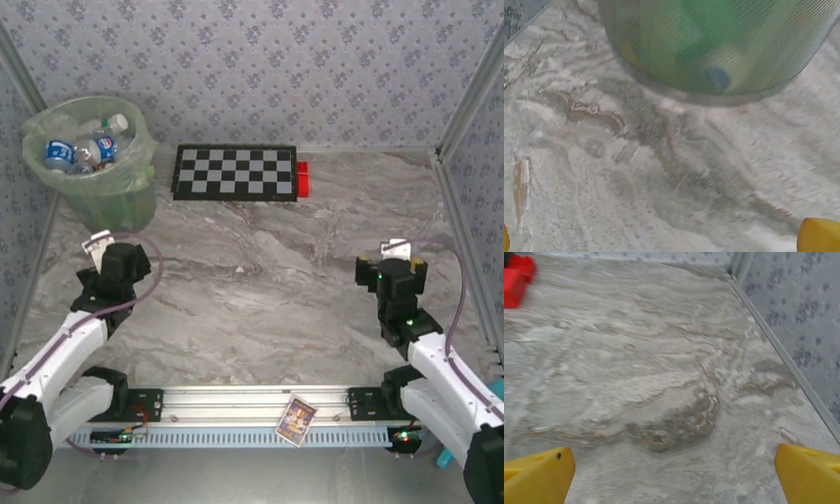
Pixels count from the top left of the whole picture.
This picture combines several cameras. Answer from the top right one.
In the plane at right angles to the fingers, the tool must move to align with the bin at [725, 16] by 4.5cm to the right and 5.7cm up.
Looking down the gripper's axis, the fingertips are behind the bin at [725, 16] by 11.9cm.
